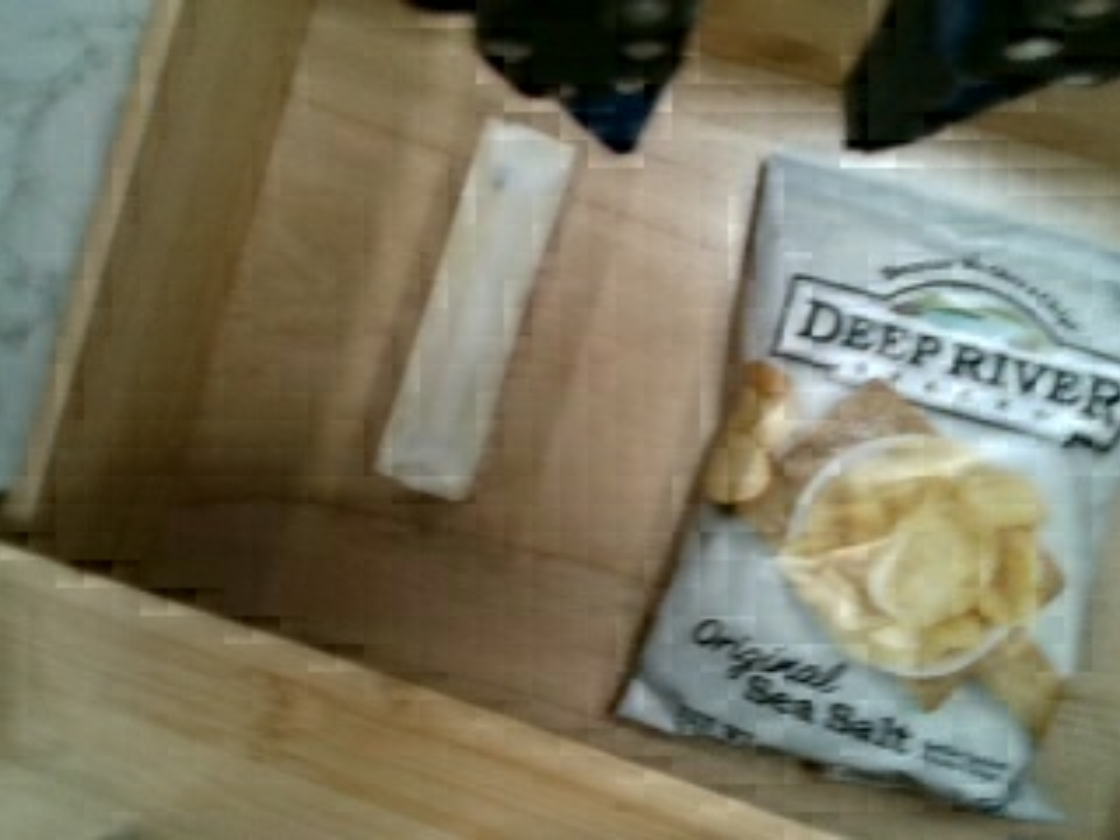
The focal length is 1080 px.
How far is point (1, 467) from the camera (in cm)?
42.1
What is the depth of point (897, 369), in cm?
31.8
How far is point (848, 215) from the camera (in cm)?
33.3
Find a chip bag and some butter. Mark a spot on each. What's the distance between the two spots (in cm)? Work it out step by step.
Chip bag: at (925, 488), depth ≈ 31.2 cm
Butter: at (474, 306), depth ≈ 33.5 cm
Difference across the image ≈ 14.3 cm
Depth difference = 33.5 - 31.2 = 2.3 cm
Straight-line distance = √(difference across the image² + depth difference²) = √(14.3² + 2.3²) = 14.5 cm
